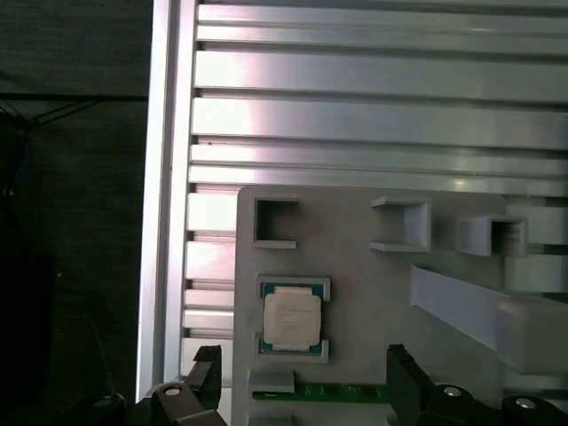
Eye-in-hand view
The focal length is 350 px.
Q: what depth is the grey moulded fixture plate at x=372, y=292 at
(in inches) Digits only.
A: 11.1
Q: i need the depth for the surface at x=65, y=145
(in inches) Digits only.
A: 45.5
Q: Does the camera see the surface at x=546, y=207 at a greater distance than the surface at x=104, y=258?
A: nope
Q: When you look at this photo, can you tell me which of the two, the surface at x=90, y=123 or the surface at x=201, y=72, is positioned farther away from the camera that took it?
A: surface at x=90, y=123
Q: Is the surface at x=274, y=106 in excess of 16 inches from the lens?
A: nope
